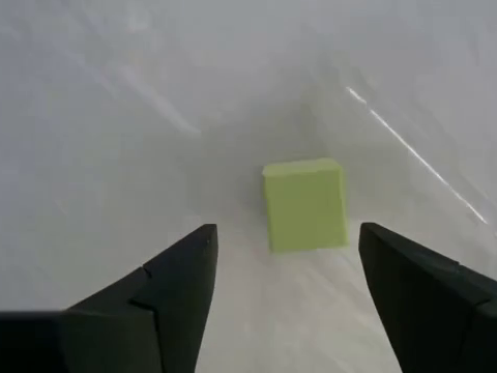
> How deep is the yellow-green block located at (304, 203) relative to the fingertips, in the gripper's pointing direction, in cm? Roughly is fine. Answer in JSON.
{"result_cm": 2}
